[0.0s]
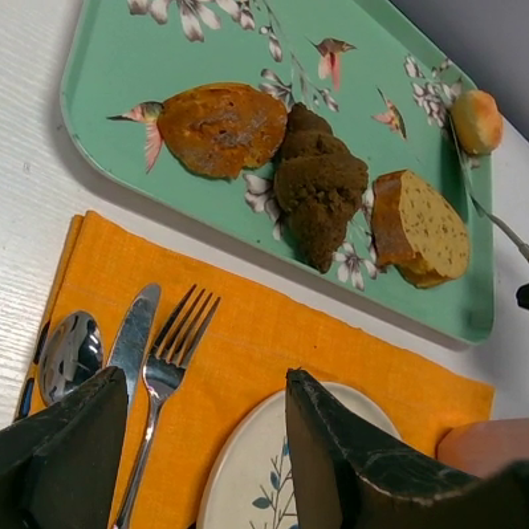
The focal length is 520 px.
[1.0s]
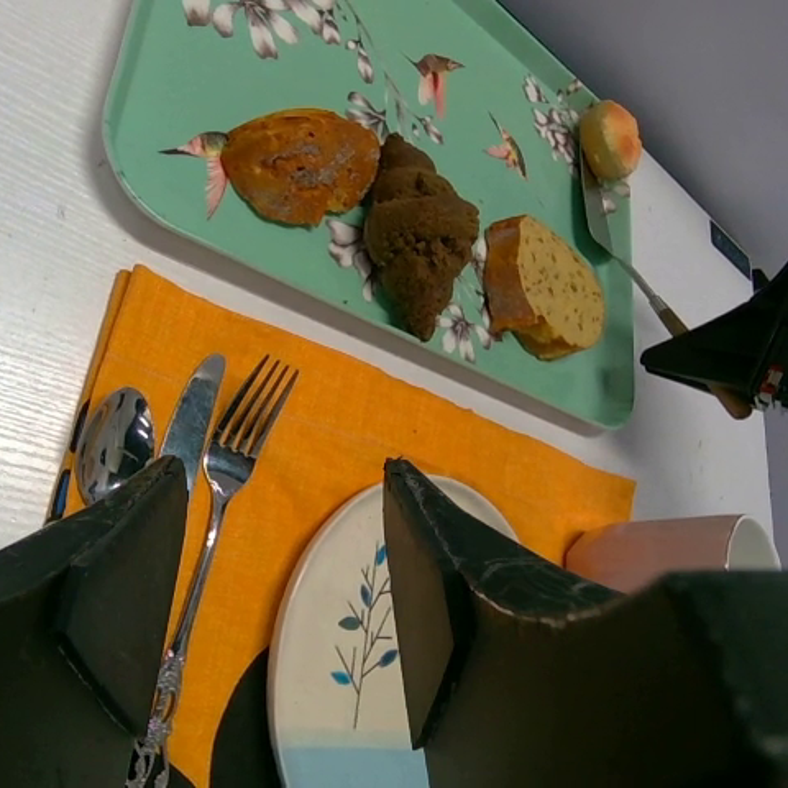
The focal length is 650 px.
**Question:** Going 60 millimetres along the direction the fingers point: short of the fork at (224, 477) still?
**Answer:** yes

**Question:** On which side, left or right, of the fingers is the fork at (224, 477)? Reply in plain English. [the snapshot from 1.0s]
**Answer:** Horizontally, the fork at (224, 477) is offset from the gripper to the left.

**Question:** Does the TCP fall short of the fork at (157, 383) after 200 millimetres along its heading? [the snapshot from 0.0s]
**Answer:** no

